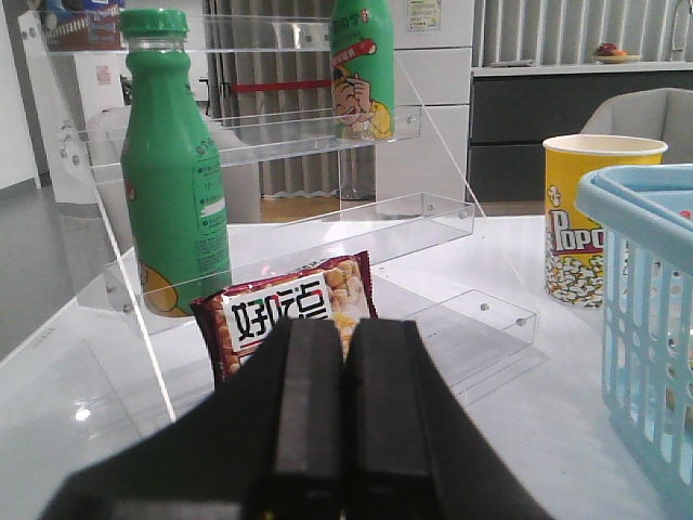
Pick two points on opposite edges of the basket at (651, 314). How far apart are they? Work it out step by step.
Actual span ≈ 20.9 cm
Opposite edges: (634, 165), (634, 457)
Apparent span = 457 − 165 = 292 px
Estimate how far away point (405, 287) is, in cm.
66.7
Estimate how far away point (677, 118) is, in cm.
156.5
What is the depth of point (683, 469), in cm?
31.4
